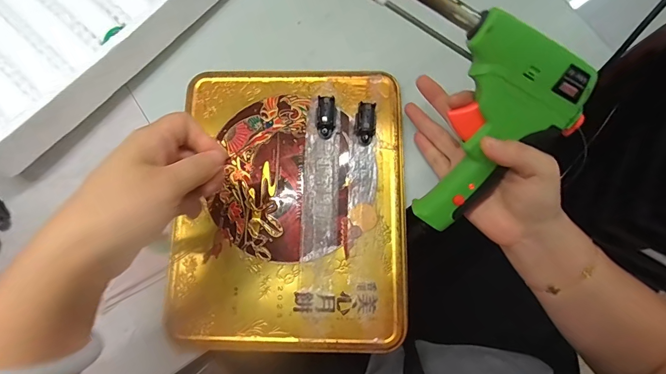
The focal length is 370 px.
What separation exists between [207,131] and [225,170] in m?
0.041

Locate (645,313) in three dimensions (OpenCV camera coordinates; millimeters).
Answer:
(250, 101, 296)

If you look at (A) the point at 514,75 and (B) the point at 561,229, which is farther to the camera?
(B) the point at 561,229

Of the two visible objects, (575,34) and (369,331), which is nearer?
(369,331)

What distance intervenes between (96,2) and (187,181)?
24.2 cm

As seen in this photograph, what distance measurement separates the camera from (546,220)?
26.9 cm

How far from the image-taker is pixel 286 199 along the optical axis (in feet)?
1.029

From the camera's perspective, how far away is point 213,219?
31.2 cm

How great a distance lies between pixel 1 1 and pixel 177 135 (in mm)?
270

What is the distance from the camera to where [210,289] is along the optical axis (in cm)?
30.1

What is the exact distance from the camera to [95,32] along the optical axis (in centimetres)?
32.6

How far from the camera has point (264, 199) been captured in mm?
315

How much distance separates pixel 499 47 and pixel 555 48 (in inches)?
1.33

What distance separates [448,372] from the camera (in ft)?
1.265

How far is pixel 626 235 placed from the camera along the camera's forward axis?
67.3 centimetres

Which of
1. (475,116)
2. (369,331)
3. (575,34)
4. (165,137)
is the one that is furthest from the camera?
(575,34)

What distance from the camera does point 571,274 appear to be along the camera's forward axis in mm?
290

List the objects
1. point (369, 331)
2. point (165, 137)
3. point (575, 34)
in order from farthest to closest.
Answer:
point (575, 34) → point (369, 331) → point (165, 137)

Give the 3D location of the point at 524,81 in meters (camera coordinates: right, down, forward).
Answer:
(0.122, -0.067, 0.238)

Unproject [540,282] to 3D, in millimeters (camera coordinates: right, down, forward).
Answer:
(170, 78, 305)

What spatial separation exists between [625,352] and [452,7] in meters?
0.304

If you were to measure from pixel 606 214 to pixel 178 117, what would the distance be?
0.729 m
